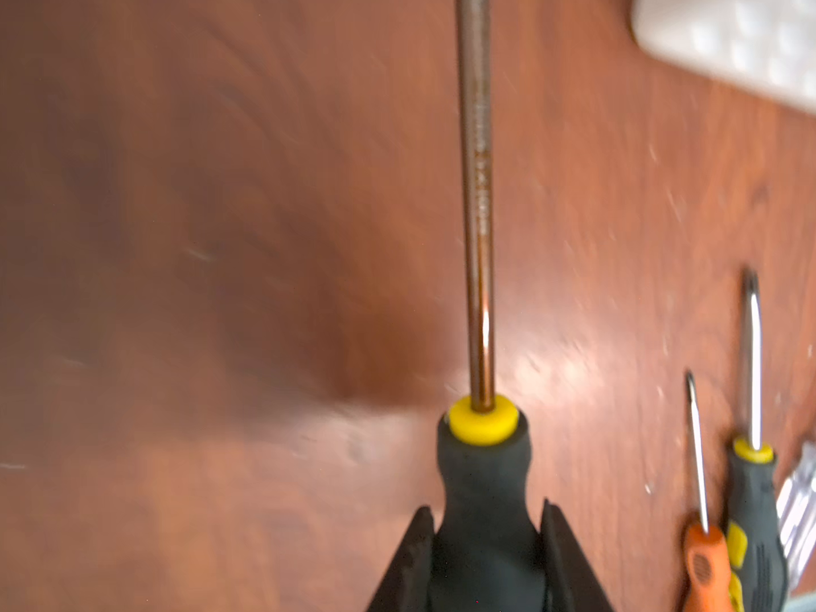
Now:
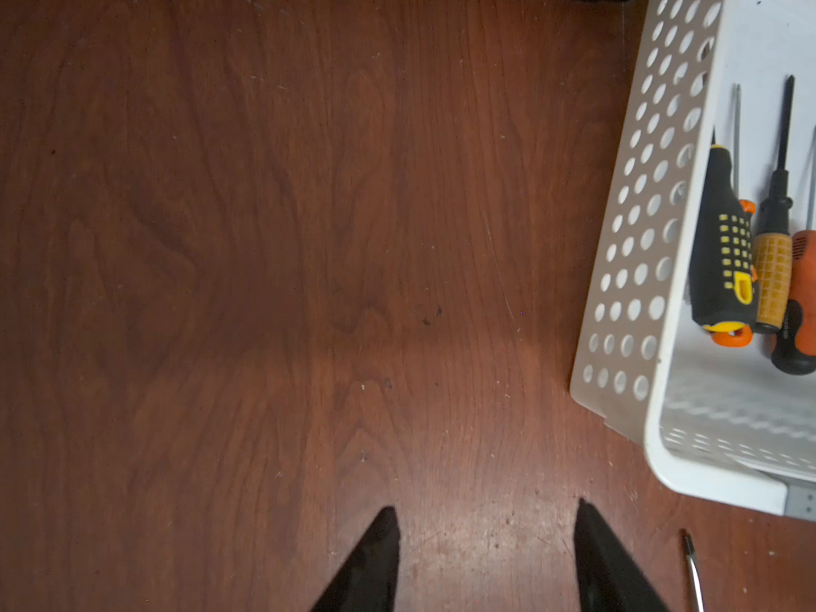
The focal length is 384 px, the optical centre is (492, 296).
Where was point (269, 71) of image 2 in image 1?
out of view
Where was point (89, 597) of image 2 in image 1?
out of view
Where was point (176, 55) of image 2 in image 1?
out of view
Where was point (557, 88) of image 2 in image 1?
out of view
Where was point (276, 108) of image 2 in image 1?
out of view
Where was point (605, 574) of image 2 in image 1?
on the gripper
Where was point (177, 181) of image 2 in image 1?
out of view
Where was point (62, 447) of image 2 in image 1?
out of view
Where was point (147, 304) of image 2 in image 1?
out of view
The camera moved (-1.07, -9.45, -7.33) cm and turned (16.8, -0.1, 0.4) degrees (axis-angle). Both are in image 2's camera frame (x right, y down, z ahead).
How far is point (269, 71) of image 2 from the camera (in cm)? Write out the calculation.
Match in image 1: out of view, so can't triangulate
Depth by eye ≈ 18.8 cm
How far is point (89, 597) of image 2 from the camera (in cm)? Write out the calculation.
Match in image 1: out of view, so can't triangulate
Depth by eye ≈ 16.2 cm
